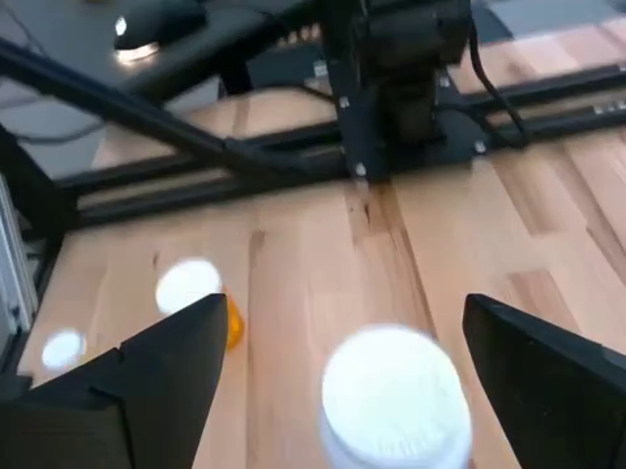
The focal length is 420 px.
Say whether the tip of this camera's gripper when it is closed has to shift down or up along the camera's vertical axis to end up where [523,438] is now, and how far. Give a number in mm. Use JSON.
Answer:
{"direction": "down", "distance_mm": 21}

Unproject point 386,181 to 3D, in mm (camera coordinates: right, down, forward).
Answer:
(69, -50, 399)

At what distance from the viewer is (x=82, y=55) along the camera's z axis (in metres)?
0.553

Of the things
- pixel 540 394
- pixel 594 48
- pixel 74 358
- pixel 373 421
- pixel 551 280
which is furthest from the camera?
pixel 594 48

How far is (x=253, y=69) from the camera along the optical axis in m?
0.568

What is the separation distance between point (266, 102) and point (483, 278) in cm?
33.4

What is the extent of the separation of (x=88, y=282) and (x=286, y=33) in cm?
38.8

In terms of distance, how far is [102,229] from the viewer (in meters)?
0.428

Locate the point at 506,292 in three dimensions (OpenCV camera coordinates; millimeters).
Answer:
(142, 42, 310)

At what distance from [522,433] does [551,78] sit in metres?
0.441

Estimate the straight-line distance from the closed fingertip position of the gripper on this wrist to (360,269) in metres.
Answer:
0.237

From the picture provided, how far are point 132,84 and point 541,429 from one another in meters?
0.526

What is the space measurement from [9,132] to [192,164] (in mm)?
158

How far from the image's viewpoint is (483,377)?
3.82 inches

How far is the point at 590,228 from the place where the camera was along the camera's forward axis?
0.330m

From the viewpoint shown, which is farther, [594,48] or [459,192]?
[594,48]

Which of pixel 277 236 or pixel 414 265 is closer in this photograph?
pixel 414 265

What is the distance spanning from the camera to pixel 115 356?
0.070 metres

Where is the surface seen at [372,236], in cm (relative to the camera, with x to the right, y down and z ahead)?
(5.0, 0.2, 36.3)

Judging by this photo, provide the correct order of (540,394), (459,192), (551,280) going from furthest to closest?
(459,192) → (551,280) → (540,394)

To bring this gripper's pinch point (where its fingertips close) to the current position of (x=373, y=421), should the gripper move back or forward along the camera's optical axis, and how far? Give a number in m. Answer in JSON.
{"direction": "forward", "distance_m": 0.039}

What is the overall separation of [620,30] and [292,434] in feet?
1.801

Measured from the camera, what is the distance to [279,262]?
363mm

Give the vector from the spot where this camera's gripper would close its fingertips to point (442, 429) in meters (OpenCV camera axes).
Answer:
(0.035, 0.047, 0.034)

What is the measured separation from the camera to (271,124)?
487mm

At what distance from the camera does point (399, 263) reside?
34.1cm

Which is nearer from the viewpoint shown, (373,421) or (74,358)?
(373,421)
